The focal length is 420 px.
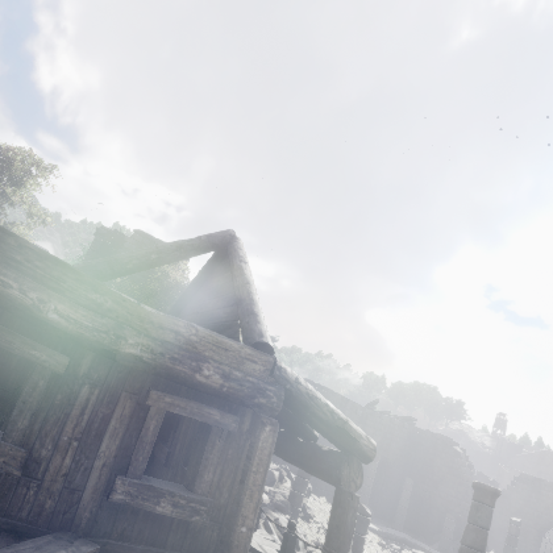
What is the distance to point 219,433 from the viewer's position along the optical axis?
571 cm

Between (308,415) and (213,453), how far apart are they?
1.72 meters

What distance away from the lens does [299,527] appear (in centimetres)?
1341

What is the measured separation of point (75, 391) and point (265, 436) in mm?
2651

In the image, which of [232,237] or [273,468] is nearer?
[232,237]

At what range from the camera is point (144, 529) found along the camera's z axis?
510cm

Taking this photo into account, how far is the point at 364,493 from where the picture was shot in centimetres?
2524

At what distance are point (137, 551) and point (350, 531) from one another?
133 inches

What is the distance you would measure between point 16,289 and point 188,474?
332 cm

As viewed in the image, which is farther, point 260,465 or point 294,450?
point 294,450

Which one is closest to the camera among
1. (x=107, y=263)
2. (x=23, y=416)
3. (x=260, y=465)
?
(x=23, y=416)

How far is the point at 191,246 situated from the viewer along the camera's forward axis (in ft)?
31.7

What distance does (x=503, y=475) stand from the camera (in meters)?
56.8

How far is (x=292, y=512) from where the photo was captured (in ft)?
48.3

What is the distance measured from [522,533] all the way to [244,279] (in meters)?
36.0

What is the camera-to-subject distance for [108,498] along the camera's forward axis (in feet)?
16.0

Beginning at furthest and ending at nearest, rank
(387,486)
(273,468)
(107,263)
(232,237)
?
(387,486)
(273,468)
(232,237)
(107,263)

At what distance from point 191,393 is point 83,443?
1473mm

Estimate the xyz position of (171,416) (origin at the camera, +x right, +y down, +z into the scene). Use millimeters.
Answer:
(-2397, 3224, 9312)

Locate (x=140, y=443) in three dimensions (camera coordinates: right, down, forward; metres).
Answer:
(-1.75, 2.15, 5.20)

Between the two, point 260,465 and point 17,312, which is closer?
point 17,312

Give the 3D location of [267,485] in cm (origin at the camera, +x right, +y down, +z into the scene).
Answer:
(-36, 828, 1609)

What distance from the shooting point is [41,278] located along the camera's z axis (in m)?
5.08
